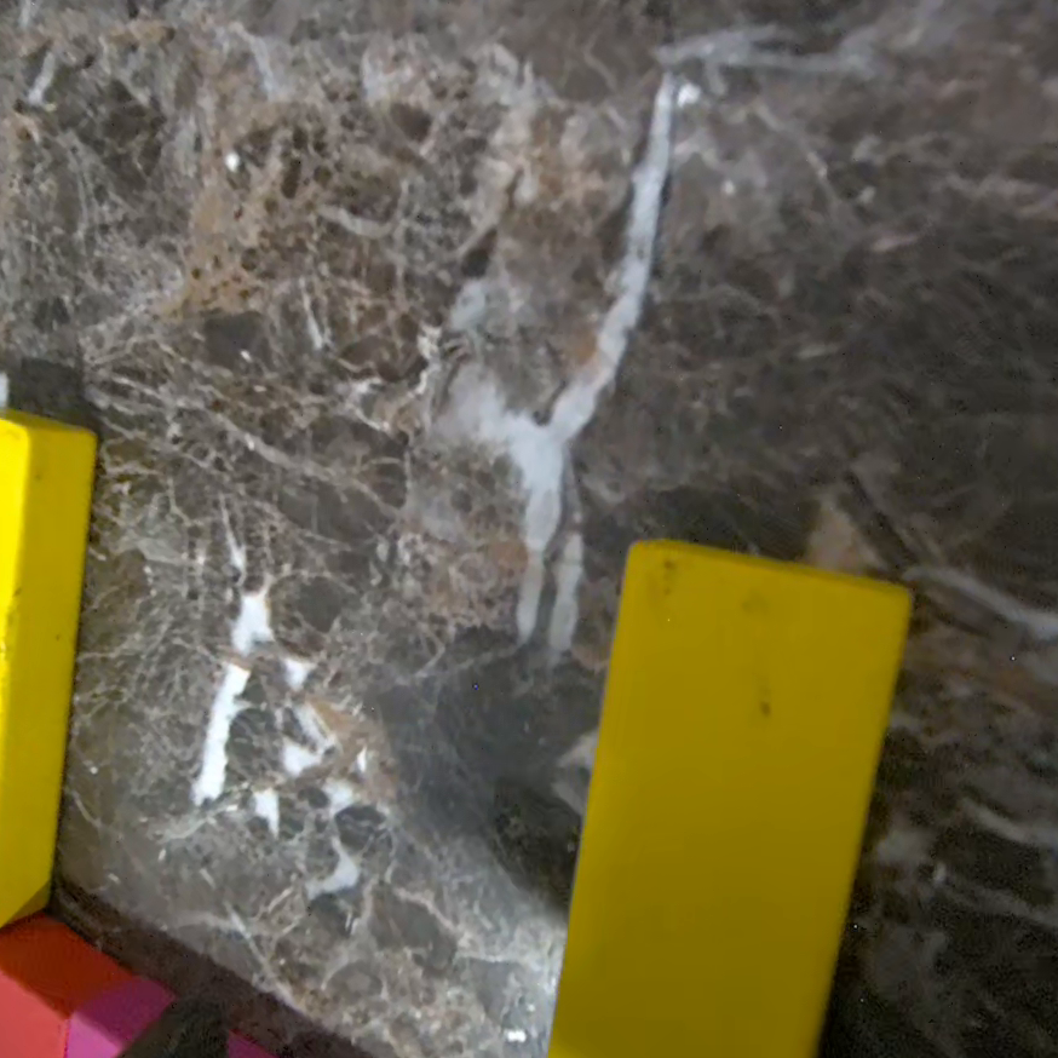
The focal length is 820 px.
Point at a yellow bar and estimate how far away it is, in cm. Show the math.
Position in the image: (759, 653)
Endpoints: (572, 902), (837, 951)
Apparent size = √((837 − 572)² + (951 − 902)²) = 269 px
Actual size ≈ 2.9 cm
Depth = focal length × actual size ÷ apparent size = 820 × 2.9 ÷ 269 = 8.8 cm
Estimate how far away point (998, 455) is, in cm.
8.9
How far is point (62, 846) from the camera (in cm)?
16.3
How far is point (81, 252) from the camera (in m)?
0.152
